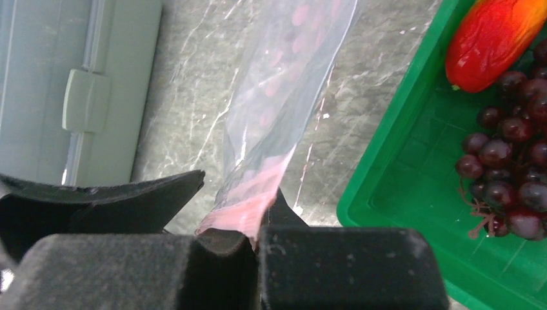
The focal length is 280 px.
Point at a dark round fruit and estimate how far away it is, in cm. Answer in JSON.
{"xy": [469, 169], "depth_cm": 22.4}
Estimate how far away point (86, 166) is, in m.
0.444
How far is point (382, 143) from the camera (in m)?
0.251
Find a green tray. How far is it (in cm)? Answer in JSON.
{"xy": [399, 194], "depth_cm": 29.8}
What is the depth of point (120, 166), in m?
0.506
